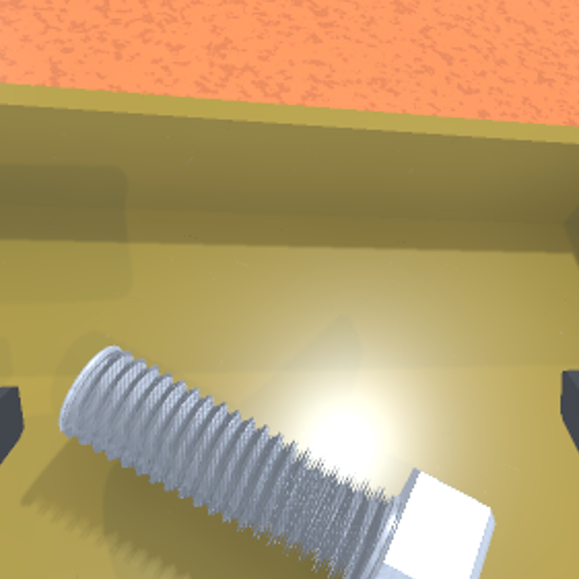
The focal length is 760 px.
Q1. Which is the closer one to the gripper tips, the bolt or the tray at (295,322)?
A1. the bolt

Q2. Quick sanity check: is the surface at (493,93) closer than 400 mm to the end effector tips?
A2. yes

